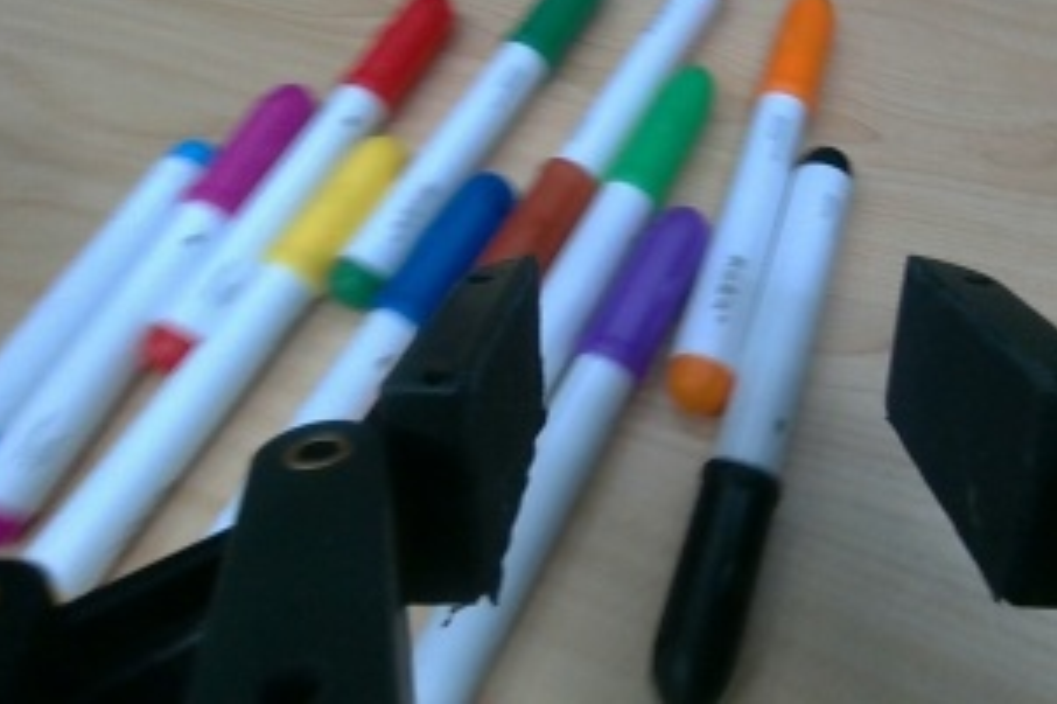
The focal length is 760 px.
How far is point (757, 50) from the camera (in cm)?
23.6
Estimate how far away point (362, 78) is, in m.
0.218
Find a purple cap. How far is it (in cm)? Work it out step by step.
Position in the image: (631, 323)
Edges: (621, 272), (679, 304)
Apparent size = √((679 - 621)² + (304 - 272)²) = 66 px
True size ≈ 1.6 cm
Depth = focal length × true size / apparent size = 760 × 1.6 / 66 = 18.4 cm
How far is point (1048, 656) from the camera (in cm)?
14.7
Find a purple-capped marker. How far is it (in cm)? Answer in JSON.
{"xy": [12, 481], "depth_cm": 16.5}
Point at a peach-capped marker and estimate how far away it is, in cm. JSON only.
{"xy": [722, 295], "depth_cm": 17.5}
